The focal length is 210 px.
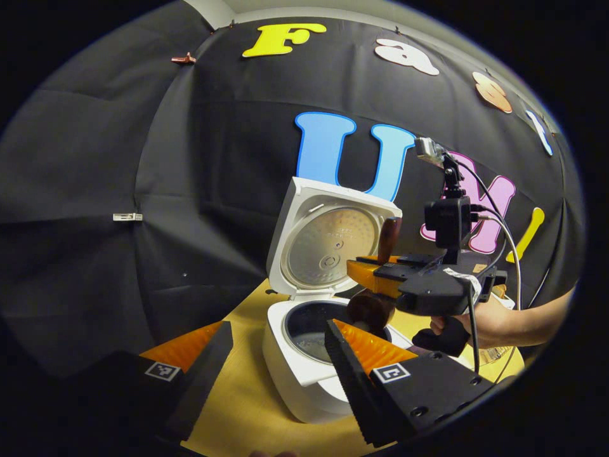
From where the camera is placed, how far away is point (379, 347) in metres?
0.10

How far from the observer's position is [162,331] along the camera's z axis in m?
0.53

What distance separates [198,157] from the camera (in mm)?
557

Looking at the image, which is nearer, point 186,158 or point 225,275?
point 186,158

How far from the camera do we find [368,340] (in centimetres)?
10.6

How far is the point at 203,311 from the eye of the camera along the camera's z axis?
0.69m

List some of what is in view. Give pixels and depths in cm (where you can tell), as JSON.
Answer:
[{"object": "white rice cooker", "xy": [299, 378], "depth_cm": 19.0}, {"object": "dark inner pot", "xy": [311, 330], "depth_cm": 41.1}, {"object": "cable", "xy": [510, 241]}, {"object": "table", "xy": [246, 405]}]

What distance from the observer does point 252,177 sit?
0.56 m

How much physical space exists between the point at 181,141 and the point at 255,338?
0.70m

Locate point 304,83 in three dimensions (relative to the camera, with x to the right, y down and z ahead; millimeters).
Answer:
(18, -475, 446)

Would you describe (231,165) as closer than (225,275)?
Yes

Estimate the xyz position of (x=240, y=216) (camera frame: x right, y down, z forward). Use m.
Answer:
(-0.197, -0.045, 0.608)

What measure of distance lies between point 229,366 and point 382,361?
360 millimetres

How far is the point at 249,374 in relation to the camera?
0.28m

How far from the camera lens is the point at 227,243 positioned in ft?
2.18

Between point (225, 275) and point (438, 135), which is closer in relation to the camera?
point (438, 135)

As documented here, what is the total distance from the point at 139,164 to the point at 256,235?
477 mm

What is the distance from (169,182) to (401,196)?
0.71m
